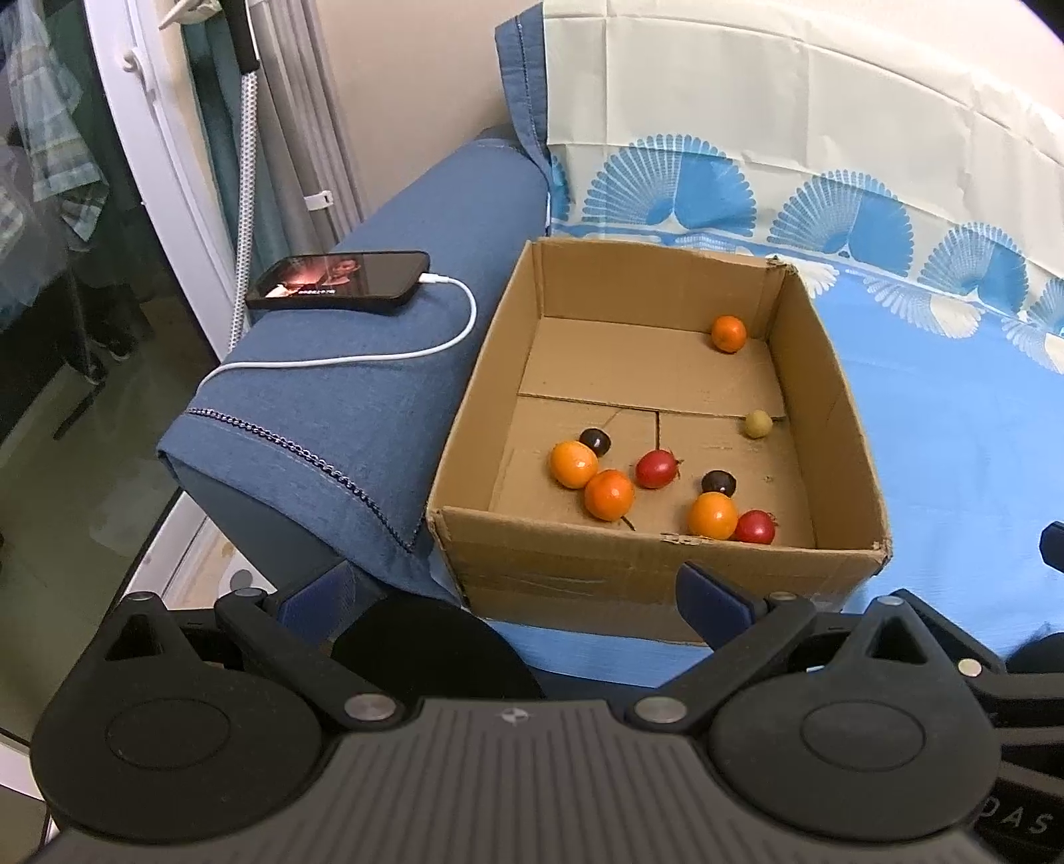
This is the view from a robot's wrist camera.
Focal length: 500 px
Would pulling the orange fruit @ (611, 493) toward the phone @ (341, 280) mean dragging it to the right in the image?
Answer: No.
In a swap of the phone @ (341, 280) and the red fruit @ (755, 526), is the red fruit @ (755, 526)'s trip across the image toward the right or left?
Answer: Left.
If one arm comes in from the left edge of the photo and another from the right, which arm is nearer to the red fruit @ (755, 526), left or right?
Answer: Right.
